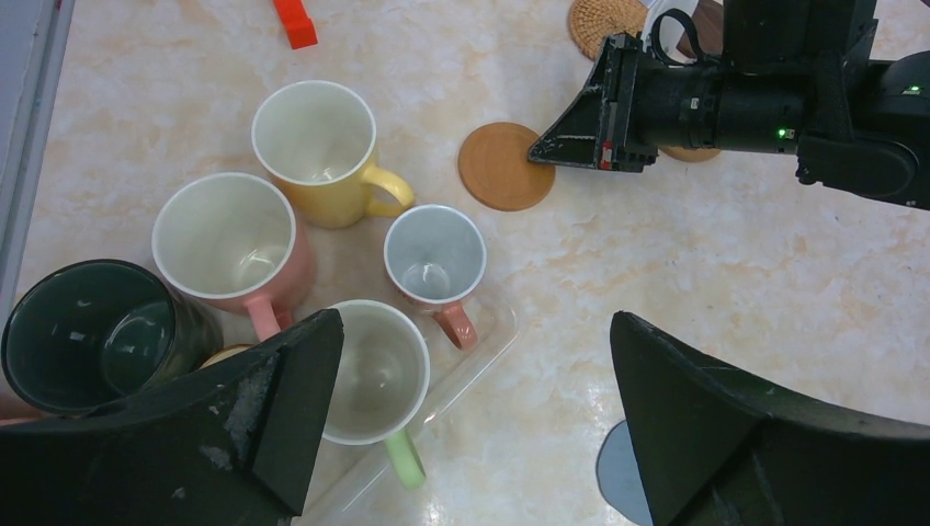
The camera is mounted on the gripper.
Turn this picture upside down. Is the yellow cup then on the right or left of the pink handle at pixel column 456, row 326?
Right
Someone faces the lens and wants the yellow cup. Starting from the pink handle, which way should they reach, their left or right?
Right
Scanning this photo from bottom to top, which do you reach first, the pink handle or the yellow cup?
The pink handle
